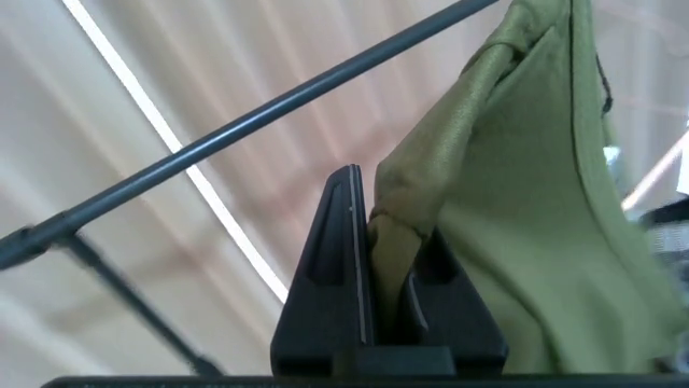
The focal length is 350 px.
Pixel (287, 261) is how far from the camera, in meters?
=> ~0.809 meters
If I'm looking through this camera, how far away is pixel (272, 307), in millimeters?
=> ~820 millimeters
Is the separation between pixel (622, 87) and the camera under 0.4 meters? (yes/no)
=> no
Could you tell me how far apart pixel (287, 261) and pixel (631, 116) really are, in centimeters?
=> ~101.9 centimeters
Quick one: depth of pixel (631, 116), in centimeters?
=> ~97.8 centimeters
